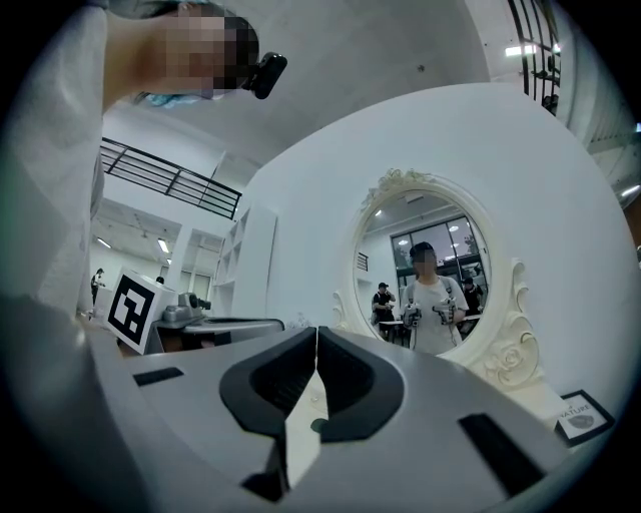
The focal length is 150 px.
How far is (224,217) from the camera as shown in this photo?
2.811 m

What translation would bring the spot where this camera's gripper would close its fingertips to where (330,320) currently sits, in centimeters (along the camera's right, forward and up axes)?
(4.6, 49.3, -22.3)

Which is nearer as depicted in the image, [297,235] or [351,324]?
[351,324]

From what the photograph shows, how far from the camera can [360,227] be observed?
1.973ft

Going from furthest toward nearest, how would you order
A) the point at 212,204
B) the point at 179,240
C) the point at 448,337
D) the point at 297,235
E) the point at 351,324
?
the point at 212,204, the point at 179,240, the point at 297,235, the point at 351,324, the point at 448,337

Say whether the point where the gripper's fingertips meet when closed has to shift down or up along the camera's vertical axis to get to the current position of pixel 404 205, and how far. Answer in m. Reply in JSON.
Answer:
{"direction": "up", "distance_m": 0.229}

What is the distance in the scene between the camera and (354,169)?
74.1cm

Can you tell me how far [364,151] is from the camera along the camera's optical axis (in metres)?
0.724

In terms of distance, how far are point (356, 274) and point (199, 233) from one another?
130.80 inches

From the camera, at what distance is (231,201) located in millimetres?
3192

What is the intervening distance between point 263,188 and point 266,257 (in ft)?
4.053

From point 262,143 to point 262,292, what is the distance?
128.48 inches

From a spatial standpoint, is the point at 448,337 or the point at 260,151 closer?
the point at 448,337

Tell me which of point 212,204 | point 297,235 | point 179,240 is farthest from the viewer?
point 212,204

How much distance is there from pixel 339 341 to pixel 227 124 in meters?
4.072

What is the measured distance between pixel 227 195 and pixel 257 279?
313.3 cm

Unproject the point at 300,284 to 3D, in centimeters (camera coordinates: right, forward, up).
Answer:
(-10.6, 79.9, -16.3)

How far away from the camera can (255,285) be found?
40.16 inches

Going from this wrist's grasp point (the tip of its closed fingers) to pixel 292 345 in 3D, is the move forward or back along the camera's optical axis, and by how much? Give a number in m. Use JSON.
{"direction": "back", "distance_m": 0.028}

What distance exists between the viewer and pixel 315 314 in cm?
66.4

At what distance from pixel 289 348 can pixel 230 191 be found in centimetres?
404.1

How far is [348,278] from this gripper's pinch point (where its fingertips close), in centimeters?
49.8

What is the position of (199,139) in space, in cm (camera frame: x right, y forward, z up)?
(-286.3, 249.1, 270.4)

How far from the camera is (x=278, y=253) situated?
1068 millimetres

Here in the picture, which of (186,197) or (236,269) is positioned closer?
(236,269)

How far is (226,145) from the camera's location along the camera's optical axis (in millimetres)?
2737

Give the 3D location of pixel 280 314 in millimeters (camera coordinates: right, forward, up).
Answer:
(-241, 866, -366)
